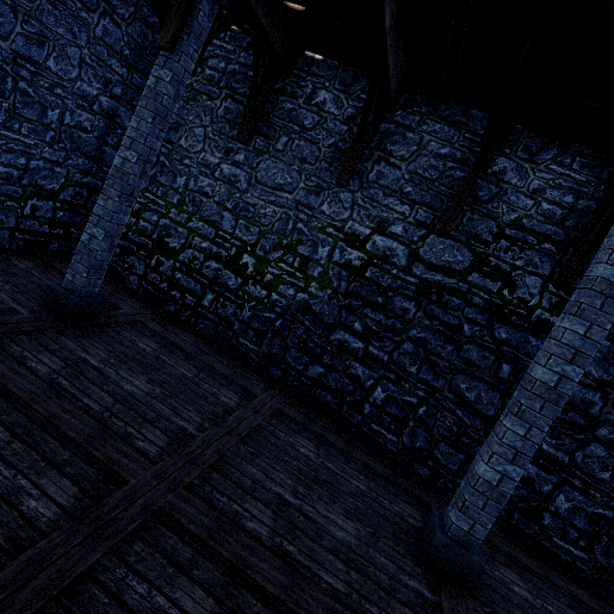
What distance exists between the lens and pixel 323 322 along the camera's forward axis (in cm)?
726

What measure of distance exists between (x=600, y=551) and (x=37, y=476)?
7227 mm

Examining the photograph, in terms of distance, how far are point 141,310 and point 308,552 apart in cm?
535

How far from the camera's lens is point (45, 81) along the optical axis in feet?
20.7

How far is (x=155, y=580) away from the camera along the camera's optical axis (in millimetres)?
2766

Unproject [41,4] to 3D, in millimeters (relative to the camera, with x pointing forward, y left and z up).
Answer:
(5689, 4171, 4760)

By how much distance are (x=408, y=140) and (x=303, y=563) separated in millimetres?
6538

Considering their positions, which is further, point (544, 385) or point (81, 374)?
point (81, 374)

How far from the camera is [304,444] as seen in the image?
562 cm

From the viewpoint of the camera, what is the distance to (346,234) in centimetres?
716

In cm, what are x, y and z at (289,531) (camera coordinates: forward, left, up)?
(385, 18, -218)

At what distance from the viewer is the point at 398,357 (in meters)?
6.75

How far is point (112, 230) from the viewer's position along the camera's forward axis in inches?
220

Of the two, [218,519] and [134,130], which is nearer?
[218,519]

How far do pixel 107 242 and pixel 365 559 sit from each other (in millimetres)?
5279

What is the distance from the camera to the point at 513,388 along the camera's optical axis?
6.10 m

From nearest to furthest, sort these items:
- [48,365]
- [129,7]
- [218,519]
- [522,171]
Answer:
1. [218,519]
2. [48,365]
3. [522,171]
4. [129,7]

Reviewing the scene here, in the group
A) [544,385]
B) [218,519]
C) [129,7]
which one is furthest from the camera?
[129,7]

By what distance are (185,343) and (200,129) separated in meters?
4.54

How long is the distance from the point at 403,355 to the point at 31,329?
5.59 metres

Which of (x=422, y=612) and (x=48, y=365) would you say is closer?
(x=422, y=612)

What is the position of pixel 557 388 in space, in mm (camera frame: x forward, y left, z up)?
(4062, -2603, -830)

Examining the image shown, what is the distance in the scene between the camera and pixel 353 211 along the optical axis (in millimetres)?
7113
